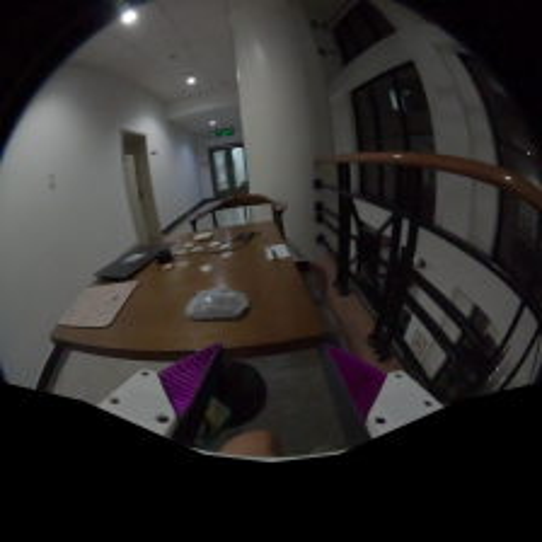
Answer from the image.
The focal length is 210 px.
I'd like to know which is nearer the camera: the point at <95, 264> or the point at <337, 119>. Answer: the point at <95, 264>
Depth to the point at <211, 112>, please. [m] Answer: 3.71m
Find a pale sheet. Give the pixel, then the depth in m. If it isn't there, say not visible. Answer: <97, 303>, 0.44m
